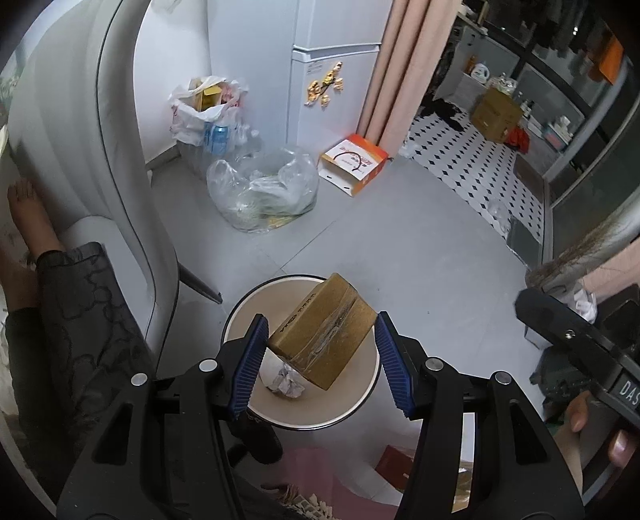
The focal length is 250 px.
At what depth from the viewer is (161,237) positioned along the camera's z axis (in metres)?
0.290

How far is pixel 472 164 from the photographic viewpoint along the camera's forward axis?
1352 mm

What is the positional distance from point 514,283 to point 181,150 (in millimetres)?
1734

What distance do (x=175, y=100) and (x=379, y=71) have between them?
0.827m

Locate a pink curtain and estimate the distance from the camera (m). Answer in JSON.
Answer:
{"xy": [404, 68], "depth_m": 0.718}

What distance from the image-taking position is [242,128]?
791 mm

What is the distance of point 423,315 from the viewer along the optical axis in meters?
0.831

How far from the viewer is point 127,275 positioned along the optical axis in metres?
0.319

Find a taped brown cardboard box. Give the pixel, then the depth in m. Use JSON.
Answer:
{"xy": [324, 336], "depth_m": 0.103}

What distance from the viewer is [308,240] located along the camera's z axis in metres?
0.903

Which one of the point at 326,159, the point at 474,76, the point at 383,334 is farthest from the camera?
the point at 474,76

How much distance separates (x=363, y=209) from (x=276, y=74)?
63.3cm

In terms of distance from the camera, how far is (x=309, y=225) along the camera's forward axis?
93.1cm

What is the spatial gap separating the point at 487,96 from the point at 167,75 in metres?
2.421

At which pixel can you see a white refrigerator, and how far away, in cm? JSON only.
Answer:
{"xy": [332, 80], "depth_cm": 66.0}

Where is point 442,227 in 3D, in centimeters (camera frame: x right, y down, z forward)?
(56.6, -13.3, 103.4)

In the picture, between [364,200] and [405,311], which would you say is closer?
[405,311]

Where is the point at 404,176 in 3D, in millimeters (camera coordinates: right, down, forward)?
(429, -404, 1149)

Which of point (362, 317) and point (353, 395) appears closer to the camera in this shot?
point (362, 317)

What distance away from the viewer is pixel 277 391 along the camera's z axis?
495mm

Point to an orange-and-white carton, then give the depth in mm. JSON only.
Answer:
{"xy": [354, 164], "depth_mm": 972}

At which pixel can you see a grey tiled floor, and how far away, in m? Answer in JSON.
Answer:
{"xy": [420, 248], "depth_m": 0.961}
